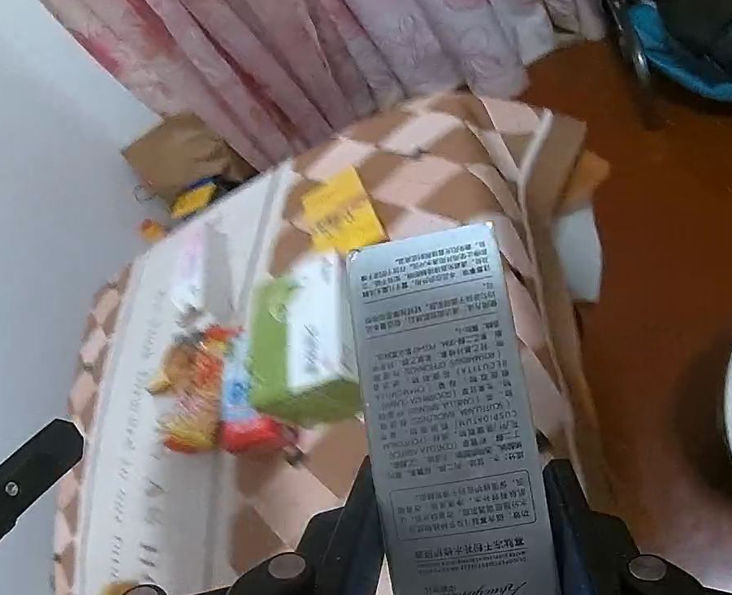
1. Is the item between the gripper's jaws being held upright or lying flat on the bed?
It is being held up above the bed by the gripper, not lying flat.
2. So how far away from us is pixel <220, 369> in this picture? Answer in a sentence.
That's 380 millimetres.
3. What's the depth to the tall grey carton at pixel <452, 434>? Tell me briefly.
94 millimetres, roughly.
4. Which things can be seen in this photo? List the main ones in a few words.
Boxes, colourful packets, patterned bedding, pink curtain, gripper
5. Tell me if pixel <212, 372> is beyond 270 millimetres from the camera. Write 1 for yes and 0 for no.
1
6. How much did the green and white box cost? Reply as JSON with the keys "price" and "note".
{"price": null, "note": "The photo can't show what the box cost."}
